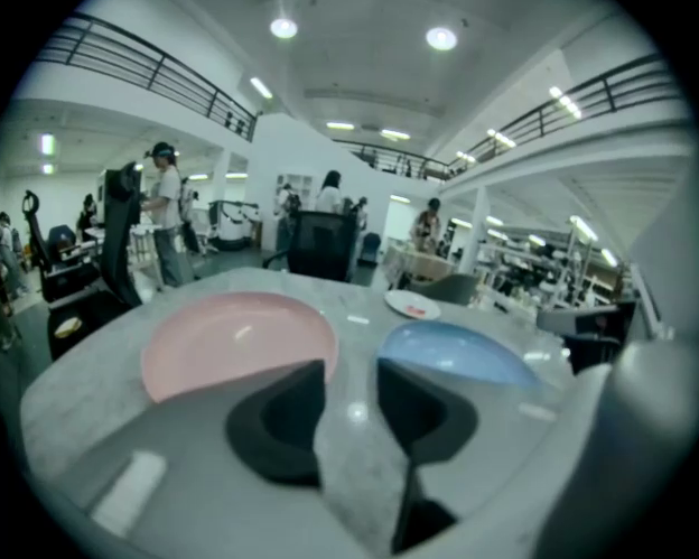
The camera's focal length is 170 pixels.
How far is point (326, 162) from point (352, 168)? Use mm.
610 millimetres.
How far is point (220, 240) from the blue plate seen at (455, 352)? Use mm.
3908 millimetres.
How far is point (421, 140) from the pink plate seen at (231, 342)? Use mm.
9168 millimetres.
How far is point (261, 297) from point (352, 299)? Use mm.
215 millimetres.
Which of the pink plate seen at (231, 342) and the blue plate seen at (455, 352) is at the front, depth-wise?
The pink plate.
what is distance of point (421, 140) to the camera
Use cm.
591.4 centimetres.
